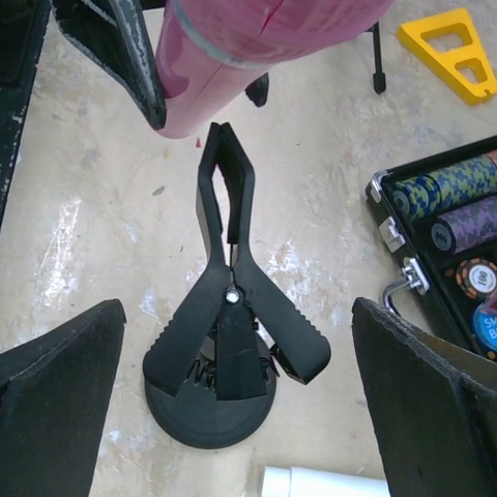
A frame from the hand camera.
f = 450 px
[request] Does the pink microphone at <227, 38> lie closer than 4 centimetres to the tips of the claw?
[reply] no
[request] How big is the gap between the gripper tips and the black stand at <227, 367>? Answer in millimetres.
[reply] About 25 millimetres straight-line.
